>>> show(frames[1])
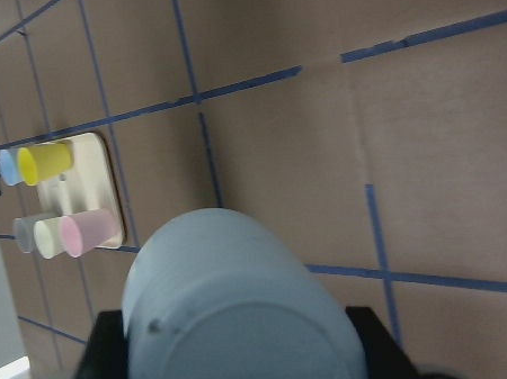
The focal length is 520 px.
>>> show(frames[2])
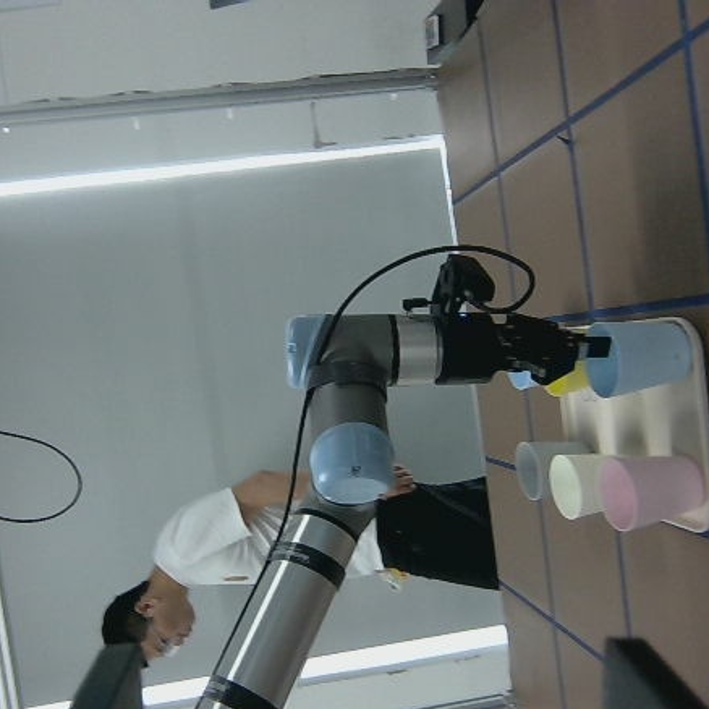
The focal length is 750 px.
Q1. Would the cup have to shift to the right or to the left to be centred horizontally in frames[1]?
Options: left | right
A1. right

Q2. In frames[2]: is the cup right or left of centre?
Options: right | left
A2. right

